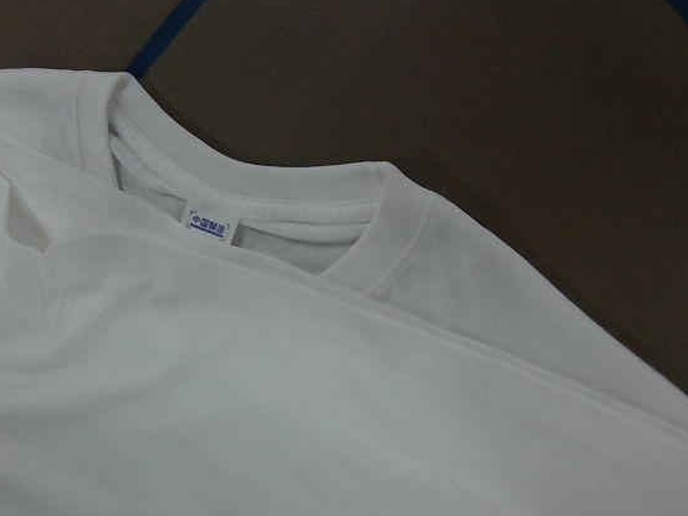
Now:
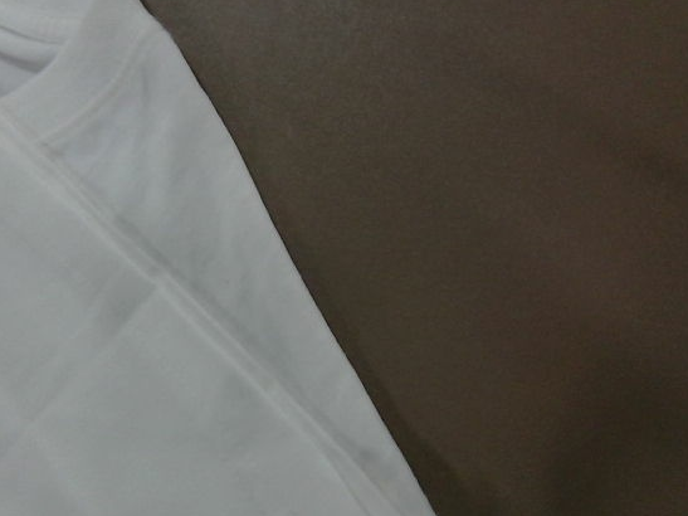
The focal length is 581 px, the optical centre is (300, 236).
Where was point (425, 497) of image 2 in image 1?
out of view
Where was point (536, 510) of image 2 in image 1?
out of view
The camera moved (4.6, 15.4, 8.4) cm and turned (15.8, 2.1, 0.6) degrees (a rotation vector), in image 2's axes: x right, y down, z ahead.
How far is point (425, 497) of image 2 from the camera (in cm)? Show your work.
In image 1: out of view, so can't triangulate
Estimated depth ≈ 15.2 cm
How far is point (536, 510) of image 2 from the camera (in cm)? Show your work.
In image 1: out of view, so can't triangulate
Estimated depth ≈ 14.6 cm
